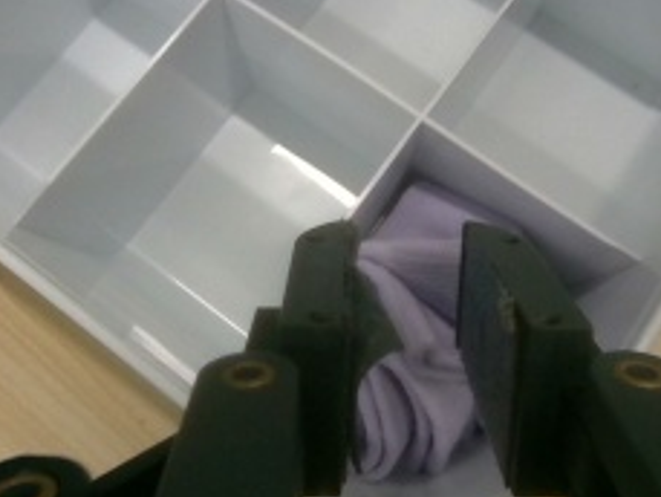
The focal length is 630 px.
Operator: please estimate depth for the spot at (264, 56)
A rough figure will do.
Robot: 18 cm
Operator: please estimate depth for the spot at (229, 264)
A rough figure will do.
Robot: 20 cm
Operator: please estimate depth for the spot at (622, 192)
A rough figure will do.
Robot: 20 cm
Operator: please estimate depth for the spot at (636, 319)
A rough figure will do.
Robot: 12 cm
